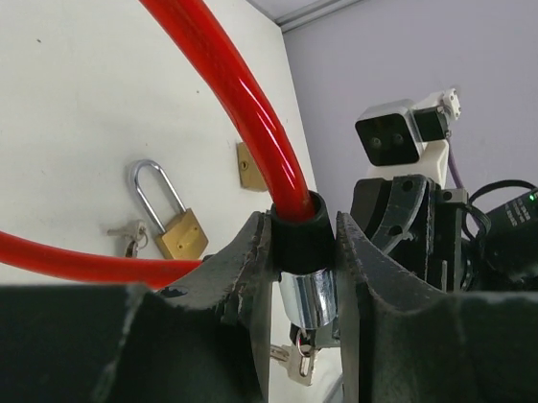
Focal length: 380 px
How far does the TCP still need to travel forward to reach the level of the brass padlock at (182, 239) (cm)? 10.9
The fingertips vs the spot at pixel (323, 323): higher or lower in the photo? higher
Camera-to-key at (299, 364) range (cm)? 17.8
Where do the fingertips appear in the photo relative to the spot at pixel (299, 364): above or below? above
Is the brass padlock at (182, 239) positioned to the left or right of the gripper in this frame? left
